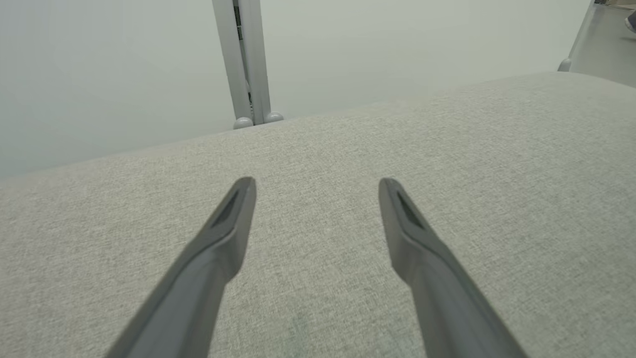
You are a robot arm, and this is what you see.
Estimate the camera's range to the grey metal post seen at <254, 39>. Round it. About 54 centimeters from the camera.
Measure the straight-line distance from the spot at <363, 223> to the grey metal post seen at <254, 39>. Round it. Roughly 46 centimeters.
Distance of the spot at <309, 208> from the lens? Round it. About 21 centimeters.
